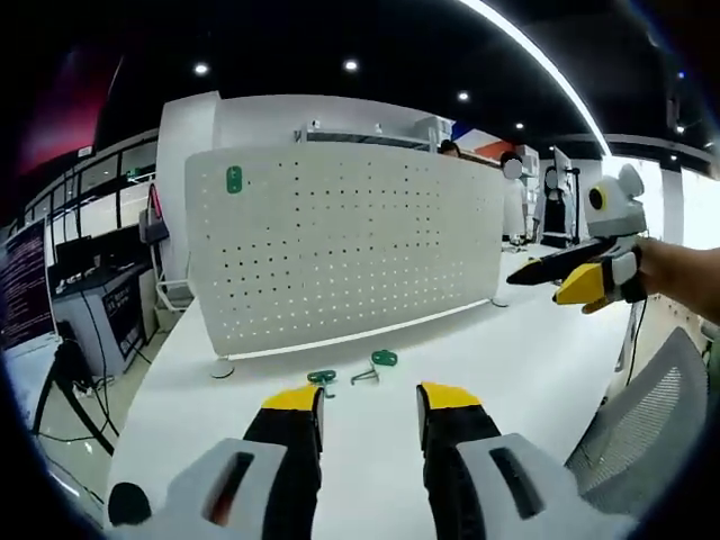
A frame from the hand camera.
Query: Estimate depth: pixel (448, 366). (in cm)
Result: 36.6
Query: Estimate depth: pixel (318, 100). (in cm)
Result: 236.8
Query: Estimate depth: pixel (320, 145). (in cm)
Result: 35.2
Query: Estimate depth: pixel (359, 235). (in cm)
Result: 42.1
